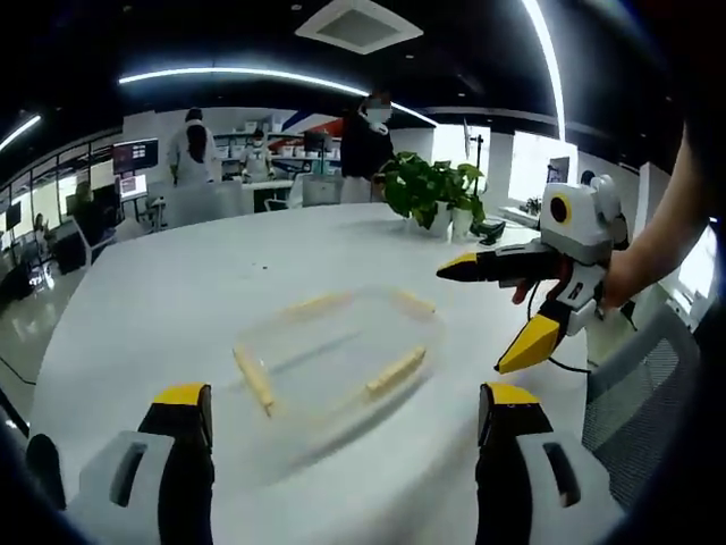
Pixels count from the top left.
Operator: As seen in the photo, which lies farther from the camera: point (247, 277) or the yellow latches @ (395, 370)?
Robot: point (247, 277)
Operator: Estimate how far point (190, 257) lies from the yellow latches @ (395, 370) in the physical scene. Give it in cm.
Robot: 56.7cm
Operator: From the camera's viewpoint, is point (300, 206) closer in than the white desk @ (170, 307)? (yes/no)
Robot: no
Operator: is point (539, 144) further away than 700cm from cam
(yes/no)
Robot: no
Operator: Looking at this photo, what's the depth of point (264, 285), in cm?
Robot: 39.9cm
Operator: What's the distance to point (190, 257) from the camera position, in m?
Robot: 0.494m
